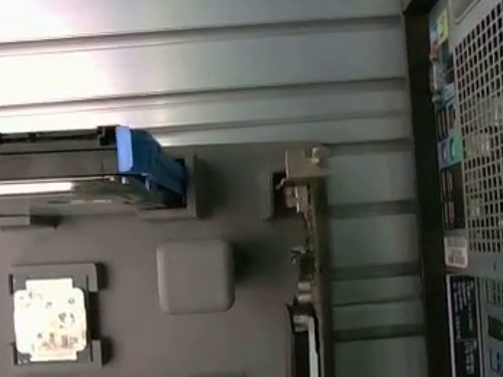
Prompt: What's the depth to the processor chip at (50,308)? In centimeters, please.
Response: about 34.2 cm

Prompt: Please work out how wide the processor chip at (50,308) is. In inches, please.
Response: about 1.7 in

